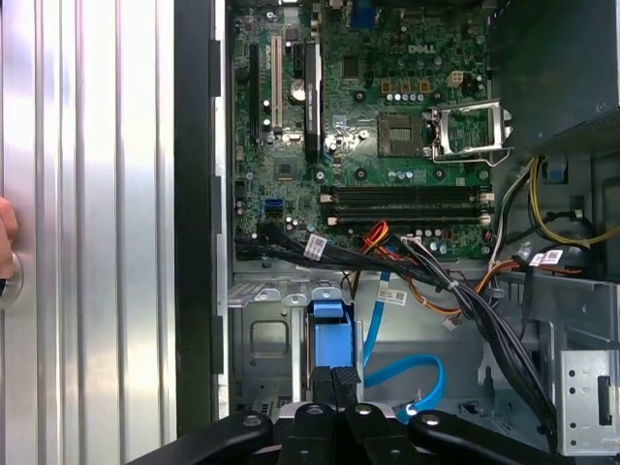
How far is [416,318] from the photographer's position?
0.38 metres

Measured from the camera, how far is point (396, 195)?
1.177ft

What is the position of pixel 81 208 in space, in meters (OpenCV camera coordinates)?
(-0.224, -0.028, 0.378)

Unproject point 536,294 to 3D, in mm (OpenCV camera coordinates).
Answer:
(176, 44, 294)

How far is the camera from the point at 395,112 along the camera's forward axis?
367 millimetres

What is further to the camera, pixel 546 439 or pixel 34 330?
pixel 34 330

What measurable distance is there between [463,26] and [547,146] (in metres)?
0.15

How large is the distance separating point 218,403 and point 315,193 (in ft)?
0.69

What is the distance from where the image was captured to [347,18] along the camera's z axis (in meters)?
0.37

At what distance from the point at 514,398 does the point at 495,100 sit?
0.27 meters

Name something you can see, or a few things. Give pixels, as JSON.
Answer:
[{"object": "blue cable", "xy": [407, 360]}]

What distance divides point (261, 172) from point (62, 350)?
26.3cm

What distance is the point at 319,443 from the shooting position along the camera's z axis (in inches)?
3.79

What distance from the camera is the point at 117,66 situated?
1.250 ft

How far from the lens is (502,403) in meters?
0.36

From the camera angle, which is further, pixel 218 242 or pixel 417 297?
pixel 417 297

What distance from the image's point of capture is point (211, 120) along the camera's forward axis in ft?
0.69

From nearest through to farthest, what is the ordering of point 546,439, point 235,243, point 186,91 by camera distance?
point 186,91, point 546,439, point 235,243
